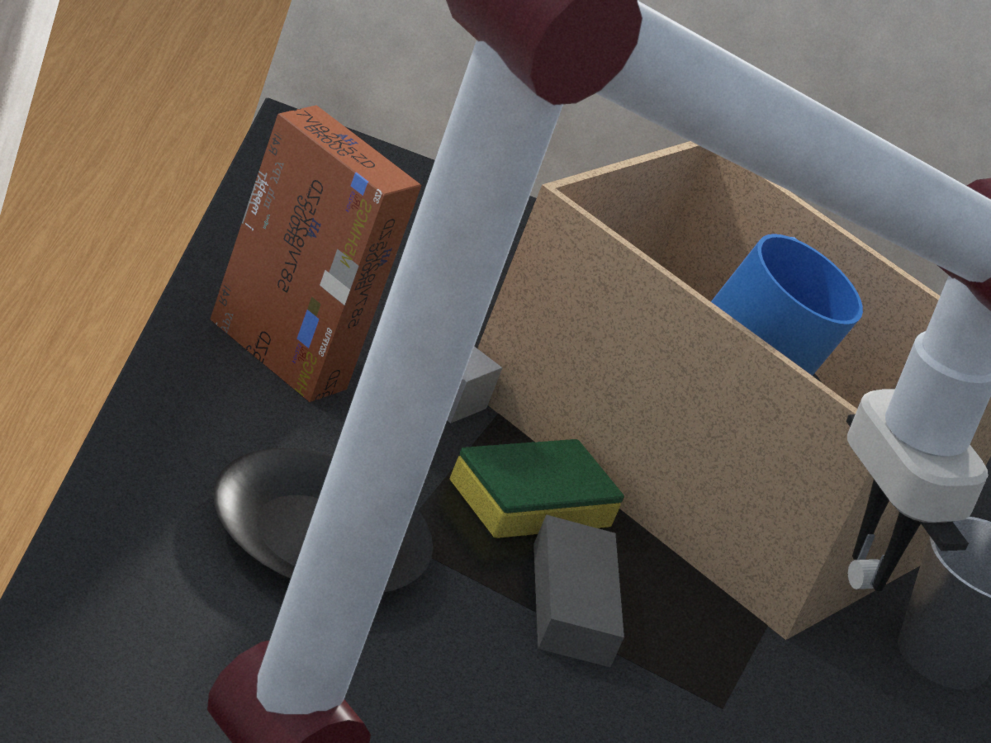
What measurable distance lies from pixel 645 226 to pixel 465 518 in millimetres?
304

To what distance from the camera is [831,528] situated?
1782mm

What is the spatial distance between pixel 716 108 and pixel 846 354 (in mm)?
722

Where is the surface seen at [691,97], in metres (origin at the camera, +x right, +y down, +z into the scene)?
(0.089, -0.125, 1.262)

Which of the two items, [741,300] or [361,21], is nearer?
[741,300]

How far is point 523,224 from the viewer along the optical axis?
7.143ft

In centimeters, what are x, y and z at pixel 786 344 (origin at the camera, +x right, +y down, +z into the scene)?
(19.2, -1.8, 182.9)

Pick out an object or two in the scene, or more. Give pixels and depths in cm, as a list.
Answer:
- cap (862,573): 169.1 cm
- mug (792,300): 181.2 cm

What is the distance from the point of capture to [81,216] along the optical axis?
3443 millimetres

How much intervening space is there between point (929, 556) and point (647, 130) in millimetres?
565

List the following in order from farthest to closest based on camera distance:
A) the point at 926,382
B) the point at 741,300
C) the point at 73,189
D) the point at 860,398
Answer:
the point at 73,189 > the point at 860,398 > the point at 741,300 > the point at 926,382

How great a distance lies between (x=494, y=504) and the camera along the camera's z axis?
1.81 m

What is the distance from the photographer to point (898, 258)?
2279mm

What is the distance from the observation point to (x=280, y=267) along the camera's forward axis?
185.9 cm

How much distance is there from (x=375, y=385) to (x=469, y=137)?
14.0cm

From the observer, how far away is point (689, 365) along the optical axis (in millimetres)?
1823

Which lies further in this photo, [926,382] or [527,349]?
[527,349]

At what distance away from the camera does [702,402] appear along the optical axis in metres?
1.82
